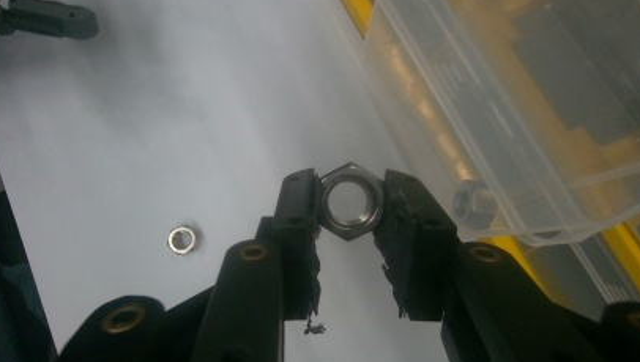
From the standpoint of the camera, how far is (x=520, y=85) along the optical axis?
0.645 feet

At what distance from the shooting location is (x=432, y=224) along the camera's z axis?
0.246 feet

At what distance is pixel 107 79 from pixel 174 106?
64 millimetres

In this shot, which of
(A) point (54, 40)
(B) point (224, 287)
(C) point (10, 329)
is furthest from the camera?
(A) point (54, 40)

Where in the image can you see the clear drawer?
(484, 110)

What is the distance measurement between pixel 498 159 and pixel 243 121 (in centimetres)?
20.4

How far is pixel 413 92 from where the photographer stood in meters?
0.296

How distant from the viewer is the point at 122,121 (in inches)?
11.42

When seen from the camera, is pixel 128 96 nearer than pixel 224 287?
No

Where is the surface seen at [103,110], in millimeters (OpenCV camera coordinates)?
(-187, -61, 291)

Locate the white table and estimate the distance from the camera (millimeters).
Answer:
[178,110], 298 millimeters

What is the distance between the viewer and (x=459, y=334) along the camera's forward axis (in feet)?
0.219

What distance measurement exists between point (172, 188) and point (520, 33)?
26.5cm

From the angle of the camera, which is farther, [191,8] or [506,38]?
[191,8]

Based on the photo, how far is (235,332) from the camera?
0.050 metres

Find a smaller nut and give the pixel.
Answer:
(183, 238)

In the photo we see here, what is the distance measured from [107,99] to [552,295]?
39.4cm

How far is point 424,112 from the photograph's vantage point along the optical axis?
11.57 inches

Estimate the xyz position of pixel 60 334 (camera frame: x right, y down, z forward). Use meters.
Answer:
(-0.192, 0.114, 0.248)

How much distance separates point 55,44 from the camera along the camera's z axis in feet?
0.987
